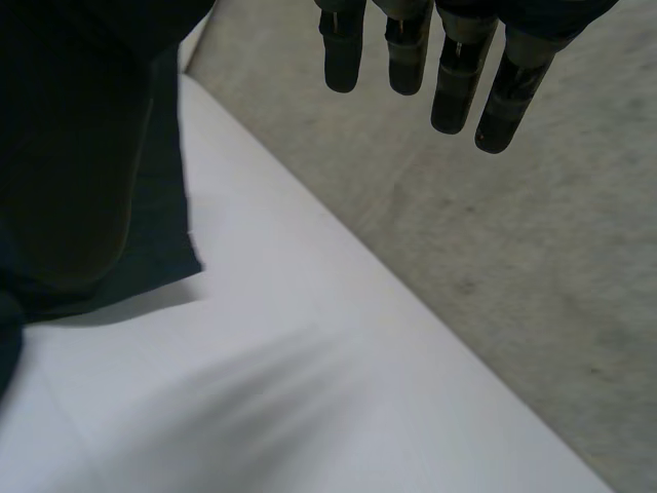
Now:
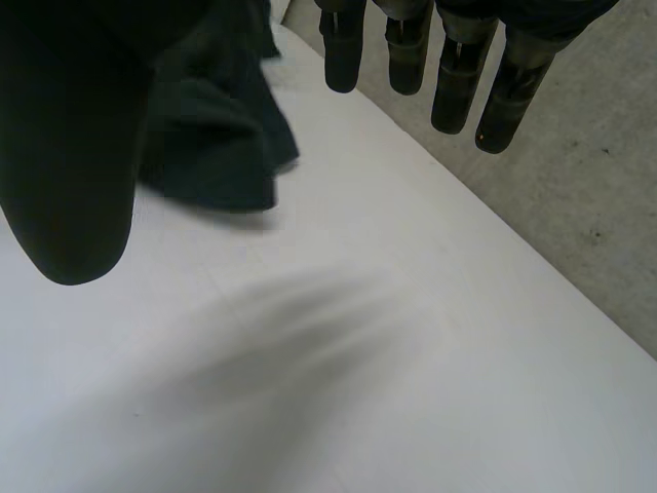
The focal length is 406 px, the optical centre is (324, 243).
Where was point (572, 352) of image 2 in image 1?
[439, 400]
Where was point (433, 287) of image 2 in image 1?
[303, 344]
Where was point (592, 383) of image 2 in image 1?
[455, 430]
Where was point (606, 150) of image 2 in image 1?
[472, 209]
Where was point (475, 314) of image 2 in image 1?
[344, 370]
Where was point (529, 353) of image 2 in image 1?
[394, 406]
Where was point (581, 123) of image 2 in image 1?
[451, 184]
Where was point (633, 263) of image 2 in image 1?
[498, 310]
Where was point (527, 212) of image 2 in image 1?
[410, 262]
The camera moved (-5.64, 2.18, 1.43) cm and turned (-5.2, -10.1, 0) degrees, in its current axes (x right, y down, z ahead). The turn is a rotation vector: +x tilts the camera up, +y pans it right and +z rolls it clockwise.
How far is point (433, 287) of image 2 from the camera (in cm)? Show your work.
In image 1: (303, 344)
Lens distortion: small
Corrected for the turn = (303, 344) rotated by (5.2, 10.1, 0) degrees = (375, 306)
Parallax in x = 375 - 433 = -58 px
Pixels from centre = 375 - 324 = 51 px
Depth = (focal length * move right - pixels from centre * move ahead) / parallax = (406 * (-5.64) - 51 * 1.43) / (-58) = (-2289.84 - 72.93) / (-58) = -2362.77 / (-58) = 40.7 cm
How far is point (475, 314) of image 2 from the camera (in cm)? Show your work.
In image 1: (344, 370)
Lens distortion: small
Corrected for the turn = (344, 370) rotated by (5.2, 10.1, 0) degrees = (416, 333)
Parallax in x = 416 - 475 = -59 px
Pixels from centre = 416 - 324 = 92 px
Depth = (focal length * move right - pixels from centre * move ahead) / parallax = (406 * (-5.64) - 92 * 1.43) / (-59) = (-2289.84 - 131.56) / (-59) = -2421.4 / (-59) = 41.0 cm
